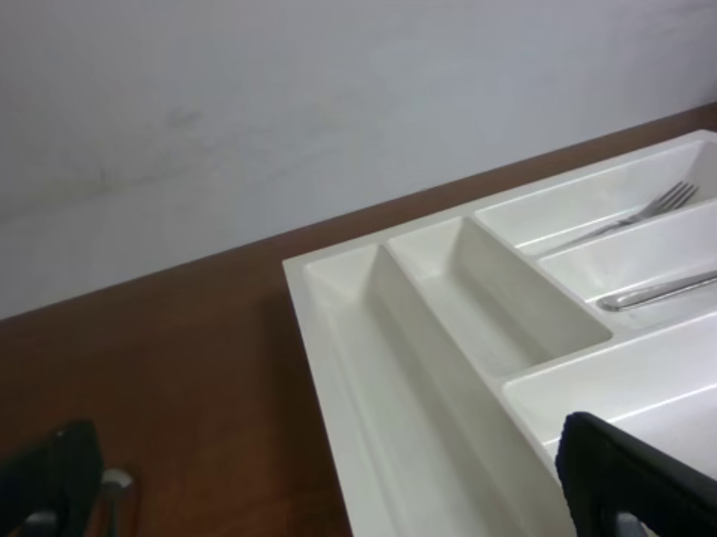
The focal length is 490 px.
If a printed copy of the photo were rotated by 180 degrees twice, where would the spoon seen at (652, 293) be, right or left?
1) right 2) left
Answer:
1)
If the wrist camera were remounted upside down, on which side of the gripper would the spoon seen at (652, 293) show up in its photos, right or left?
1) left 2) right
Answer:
1)
